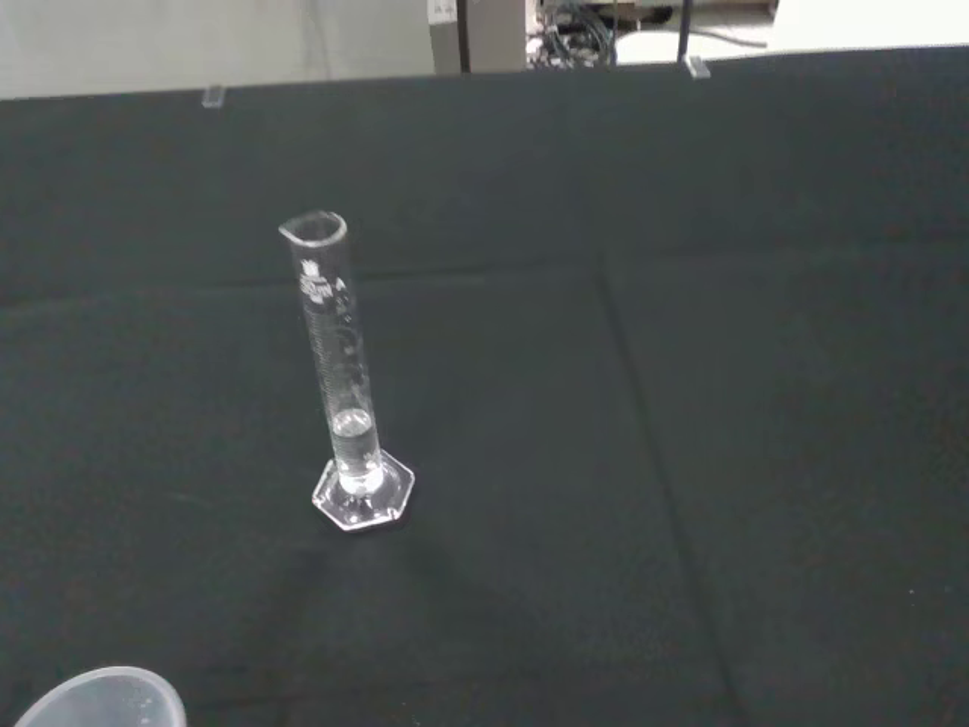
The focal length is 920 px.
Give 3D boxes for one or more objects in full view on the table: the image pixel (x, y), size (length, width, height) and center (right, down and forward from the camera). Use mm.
1. clear graduated cylinder: [318, 241]; [27, 25, 195]; [-76, 10, 500] mm

